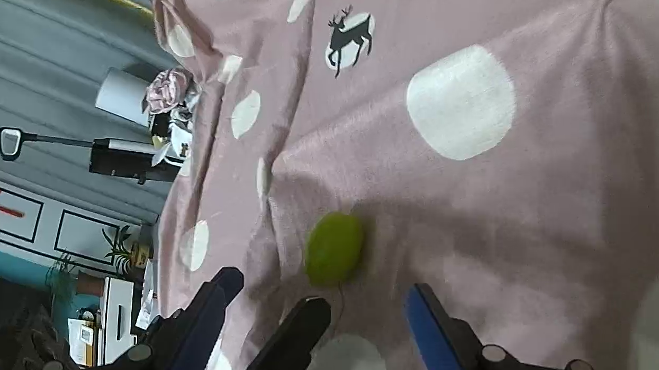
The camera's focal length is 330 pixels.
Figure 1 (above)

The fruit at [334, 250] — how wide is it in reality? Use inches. 1.4 inches.
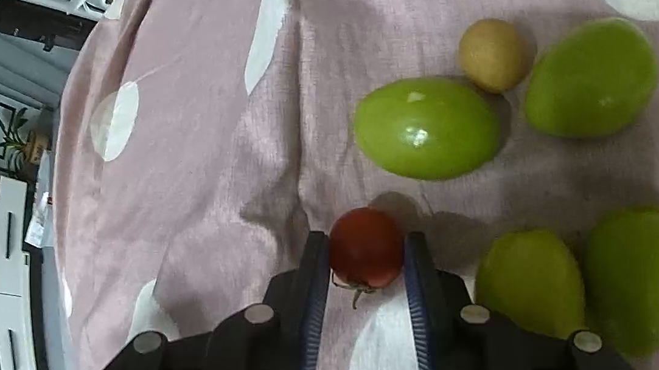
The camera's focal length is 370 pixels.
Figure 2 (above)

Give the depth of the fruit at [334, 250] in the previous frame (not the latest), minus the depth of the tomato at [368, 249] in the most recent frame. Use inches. 3.1 inches.
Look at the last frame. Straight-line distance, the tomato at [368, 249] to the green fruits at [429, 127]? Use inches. 1.7 inches.
